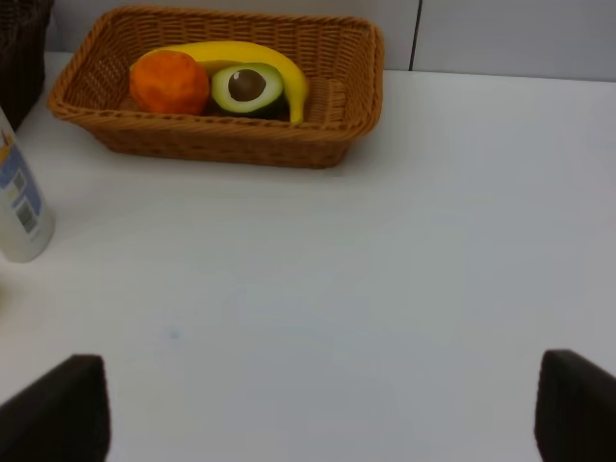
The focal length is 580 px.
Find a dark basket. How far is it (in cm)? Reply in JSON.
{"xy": [24, 18], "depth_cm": 56.0}
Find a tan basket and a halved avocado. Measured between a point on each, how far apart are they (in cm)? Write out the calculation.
Tan basket: at (337, 50), depth ≈ 63.3 cm
Halved avocado: at (248, 89), depth ≈ 55.6 cm
Offset across the image ≈ 10.8 cm
Depth offset = 63.3 - 55.6 = 7.7 cm
Total distance = √(offset across the image² + depth offset²) = √(10.8² + 7.7²) = 13.3 cm
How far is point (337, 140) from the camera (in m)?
0.497
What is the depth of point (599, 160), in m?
0.573
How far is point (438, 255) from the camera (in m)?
0.489
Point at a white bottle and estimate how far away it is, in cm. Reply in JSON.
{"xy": [26, 221], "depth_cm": 46.2}
